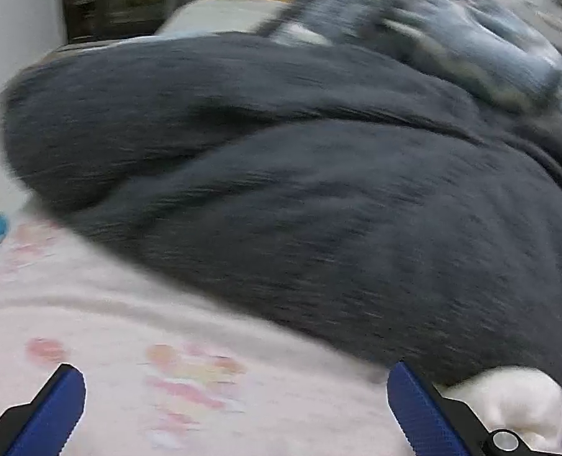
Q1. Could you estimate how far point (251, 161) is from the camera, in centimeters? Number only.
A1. 21.1

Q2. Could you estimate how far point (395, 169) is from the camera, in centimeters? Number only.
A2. 21.4

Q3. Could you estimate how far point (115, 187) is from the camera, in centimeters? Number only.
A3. 21.6

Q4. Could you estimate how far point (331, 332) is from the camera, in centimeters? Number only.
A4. 19.4

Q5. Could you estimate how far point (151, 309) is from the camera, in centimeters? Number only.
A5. 20.2

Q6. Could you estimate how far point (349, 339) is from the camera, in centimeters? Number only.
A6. 19.3

